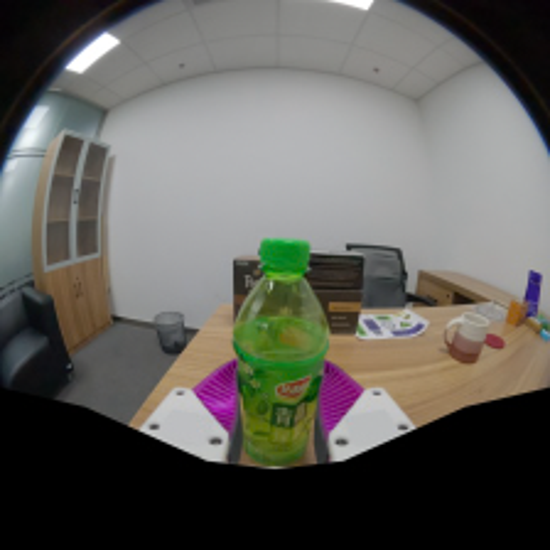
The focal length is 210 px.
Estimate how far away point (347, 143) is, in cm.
147.1
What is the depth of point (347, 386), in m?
0.098
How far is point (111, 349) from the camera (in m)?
1.438
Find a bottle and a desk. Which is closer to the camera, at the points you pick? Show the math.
Bottle: pixel (281, 357), depth ≈ 9.1 cm
Desk: pixel (443, 374), depth ≈ 24.2 cm
Comparison: 9.1 < 24.2
Closer: bottle
